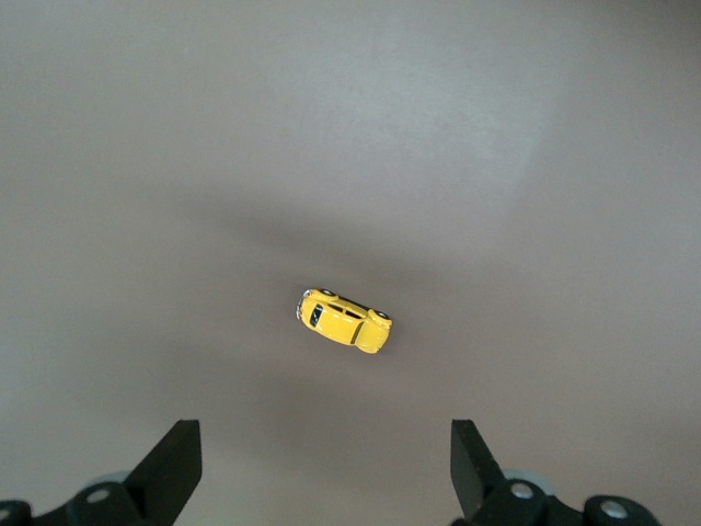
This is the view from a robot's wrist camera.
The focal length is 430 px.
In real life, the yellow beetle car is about 10.7 cm long.
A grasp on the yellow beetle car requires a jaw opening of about 4.9 cm.
